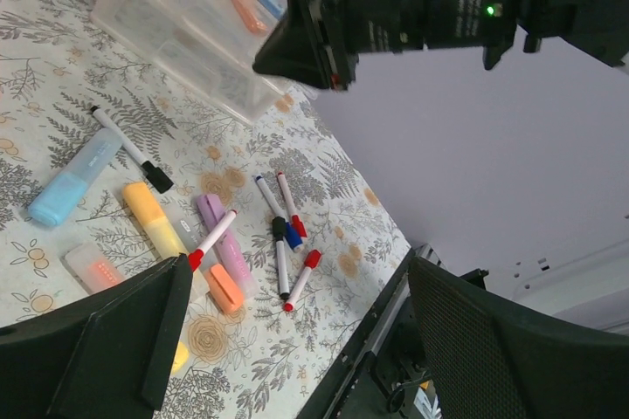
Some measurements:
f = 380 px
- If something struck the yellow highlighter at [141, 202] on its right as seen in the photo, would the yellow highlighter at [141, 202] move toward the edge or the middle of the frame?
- the edge
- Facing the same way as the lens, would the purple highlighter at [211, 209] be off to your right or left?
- left
